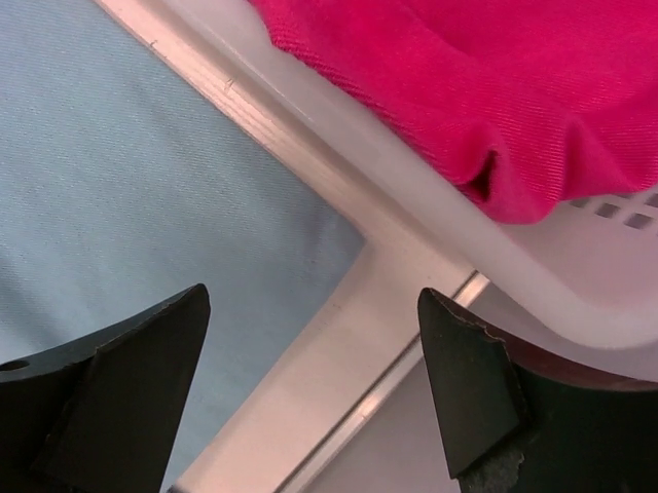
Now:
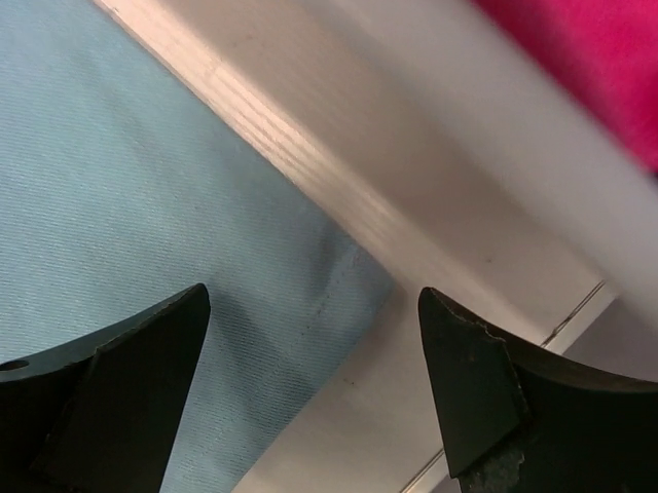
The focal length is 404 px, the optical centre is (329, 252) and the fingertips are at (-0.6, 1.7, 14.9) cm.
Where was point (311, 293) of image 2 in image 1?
[305, 248]
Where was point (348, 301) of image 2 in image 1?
[333, 254]
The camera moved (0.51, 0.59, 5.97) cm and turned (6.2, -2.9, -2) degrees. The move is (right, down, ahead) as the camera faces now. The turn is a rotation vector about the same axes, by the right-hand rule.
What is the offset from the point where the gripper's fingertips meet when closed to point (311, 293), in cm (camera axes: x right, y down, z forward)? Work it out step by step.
Match in image 1: (305, 248)
Lens distortion: small
With the camera's turn undone = (305, 248) rotated by (-6.2, 2.9, 2) degrees = (325, 291)
Shift in x = 325 - 311 = 14 px
Pixels from centre = 325 - 329 = -4 px
Depth = (focal length * move right - pixels from centre * move ahead) / shift = (404 * 0.51 - (-4) * 5.97) / 14 = (206.04 - (-23.88)) / 14 = 229.92 / 14 = 16.4 cm
Right of the camera = (x - centre x) * depth / focal length = (311 - 329) * 16.4 / 404 = -0.7 cm
Down from the camera = (y - centre y) * depth / focal length = (293 - 252) * 16.4 / 404 = 1.7 cm
From the fingertips = (right, down, depth) - fingertips = (-0.7, 1.7, 16.4) - (-0.6, 1.7, 14.9) = (-0.1, 0.0, 1.5) cm
Between the fingers? maybe
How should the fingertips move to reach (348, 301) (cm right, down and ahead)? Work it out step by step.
Match in image 1: (333, 254)
Lens distortion: small
With the camera's turn undone = (333, 254) rotated by (-6.2, 2.9, 2) degrees = (353, 298)
Shift in x = 353 - 348 = 5 px, too small to triangulate
Depth by eye: about 15.8 cm
Right of the camera = (x - centre x) * depth / focal length = (348 - 329) * 15.8 / 404 = 0.7 cm
Down from the camera = (y - centre y) * depth / focal length = (301 - 252) * 15.8 / 404 = 1.9 cm
From the fingertips = (right, down, depth) - fingertips = (0.7, 1.9, 15.8) - (-0.6, 1.7, 14.9) = (1.3, 0.2, 0.9) cm
Between the fingers? yes
